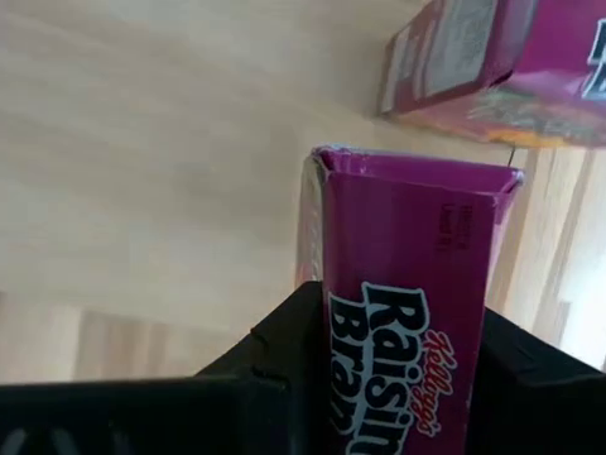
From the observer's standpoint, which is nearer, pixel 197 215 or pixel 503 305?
pixel 197 215

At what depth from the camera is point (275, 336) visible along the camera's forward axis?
7.3 centimetres

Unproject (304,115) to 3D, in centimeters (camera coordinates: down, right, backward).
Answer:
(-5.8, 0.2, -21.5)

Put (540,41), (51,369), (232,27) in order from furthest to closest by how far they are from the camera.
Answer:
(51,369)
(232,27)
(540,41)

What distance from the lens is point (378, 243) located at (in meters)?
0.064

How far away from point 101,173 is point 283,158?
9.0 centimetres

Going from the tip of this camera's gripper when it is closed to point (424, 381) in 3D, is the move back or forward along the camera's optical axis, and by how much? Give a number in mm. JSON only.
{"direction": "back", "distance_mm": 42}

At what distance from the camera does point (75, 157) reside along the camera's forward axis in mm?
210

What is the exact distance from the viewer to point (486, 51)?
10.2 cm

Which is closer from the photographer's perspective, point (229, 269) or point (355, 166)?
point (355, 166)

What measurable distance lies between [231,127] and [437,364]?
175 mm

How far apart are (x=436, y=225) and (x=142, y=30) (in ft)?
0.642

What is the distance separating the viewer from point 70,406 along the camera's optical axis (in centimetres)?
3.9

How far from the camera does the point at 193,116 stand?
211 mm

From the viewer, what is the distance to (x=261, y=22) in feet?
0.675

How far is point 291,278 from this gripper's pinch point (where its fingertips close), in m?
0.123

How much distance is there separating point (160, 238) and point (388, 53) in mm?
151

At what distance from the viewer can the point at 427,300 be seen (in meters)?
0.063

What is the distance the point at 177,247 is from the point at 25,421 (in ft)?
0.608

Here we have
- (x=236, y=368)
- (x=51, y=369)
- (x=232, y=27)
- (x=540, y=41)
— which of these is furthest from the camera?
(x=51, y=369)

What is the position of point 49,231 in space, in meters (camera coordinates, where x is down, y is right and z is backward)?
(0.002, -0.126, -0.215)

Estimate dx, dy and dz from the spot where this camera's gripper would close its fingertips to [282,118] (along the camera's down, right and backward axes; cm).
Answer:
(-7.5, -3.0, -10.6)

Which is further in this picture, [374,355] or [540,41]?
[540,41]

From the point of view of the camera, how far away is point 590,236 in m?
0.287

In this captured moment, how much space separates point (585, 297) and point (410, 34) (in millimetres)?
250

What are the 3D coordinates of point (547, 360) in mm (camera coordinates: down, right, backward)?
(21, 38, -61)

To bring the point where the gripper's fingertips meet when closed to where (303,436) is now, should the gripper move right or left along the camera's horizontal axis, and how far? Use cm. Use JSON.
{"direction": "left", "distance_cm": 2.0}
